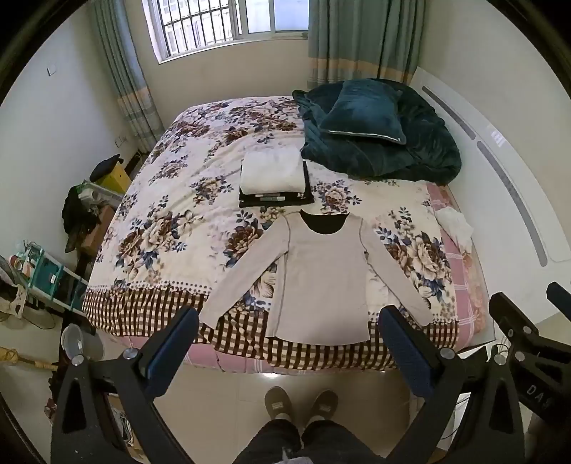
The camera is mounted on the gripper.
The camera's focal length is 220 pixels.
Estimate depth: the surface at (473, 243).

78.5cm

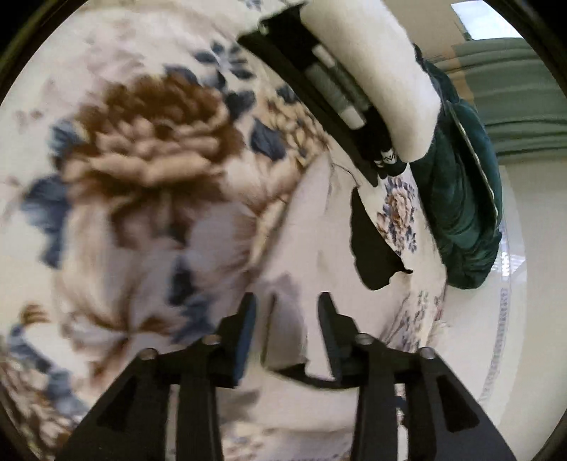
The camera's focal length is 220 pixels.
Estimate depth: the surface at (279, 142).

21.8cm

